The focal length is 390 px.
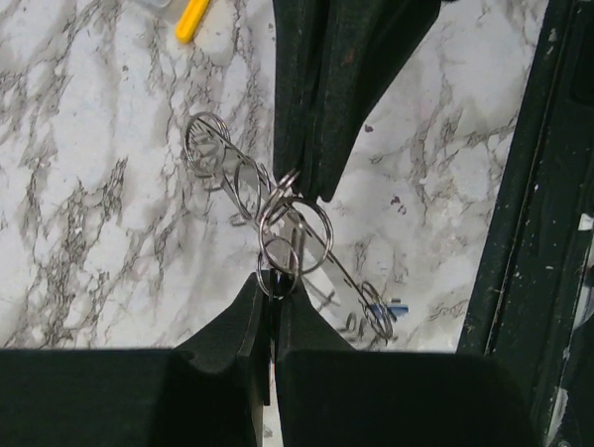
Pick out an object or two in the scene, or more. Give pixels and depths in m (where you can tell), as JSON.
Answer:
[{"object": "dark rail", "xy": [539, 189], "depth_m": 0.380}, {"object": "thin grey band", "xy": [316, 252]}]

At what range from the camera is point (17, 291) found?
0.398 metres

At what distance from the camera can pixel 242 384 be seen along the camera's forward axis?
0.210 feet

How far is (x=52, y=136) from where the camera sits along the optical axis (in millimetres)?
425

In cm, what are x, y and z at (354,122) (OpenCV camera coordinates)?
(1.6, -2.7, 10.6)

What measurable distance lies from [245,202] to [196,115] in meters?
0.108

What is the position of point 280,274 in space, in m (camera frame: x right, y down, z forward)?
(-0.005, 0.016, 0.125)

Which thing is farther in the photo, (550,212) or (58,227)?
(58,227)

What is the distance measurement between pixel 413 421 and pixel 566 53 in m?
0.495

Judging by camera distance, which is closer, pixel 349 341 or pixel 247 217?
pixel 349 341

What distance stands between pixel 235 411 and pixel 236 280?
0.331 meters

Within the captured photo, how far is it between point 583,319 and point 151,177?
44.2 centimetres

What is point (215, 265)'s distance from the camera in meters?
0.388

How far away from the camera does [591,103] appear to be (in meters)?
0.386

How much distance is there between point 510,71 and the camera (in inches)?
15.73

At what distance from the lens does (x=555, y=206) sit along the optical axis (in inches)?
14.76

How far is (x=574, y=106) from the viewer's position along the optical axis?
38.9 cm

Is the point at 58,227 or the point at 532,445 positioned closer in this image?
the point at 532,445
